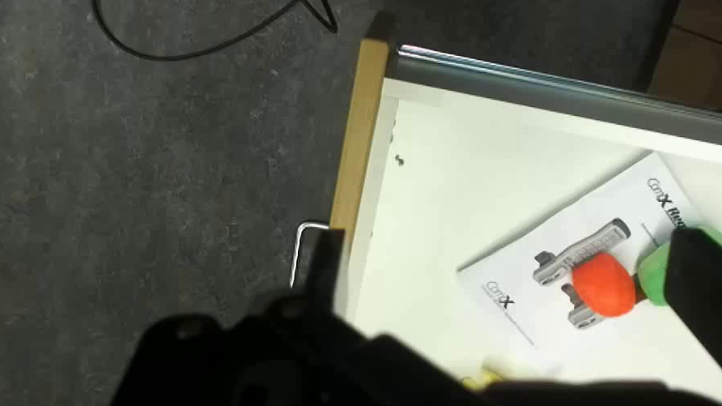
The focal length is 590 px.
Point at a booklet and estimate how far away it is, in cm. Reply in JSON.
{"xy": [603, 233], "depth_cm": 53.5}
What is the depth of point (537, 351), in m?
0.588
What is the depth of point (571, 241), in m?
0.540
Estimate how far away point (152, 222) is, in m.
1.416
